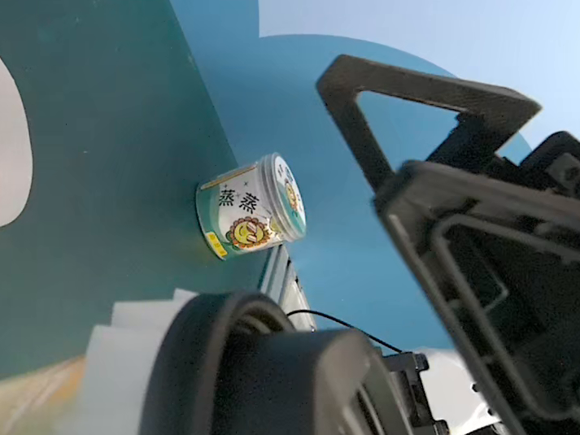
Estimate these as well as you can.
Operator: Roughly how far is point 333,382 from point 543,282 in the actual scene? No need to be exact.
Robot: 92 mm
Operator: does point 543,282 exceed 300 mm in distance from the camera
Robot: No
Operator: Checking: how far is point 462,211 from my camera right now? No need to be exact.
Robot: 151 mm
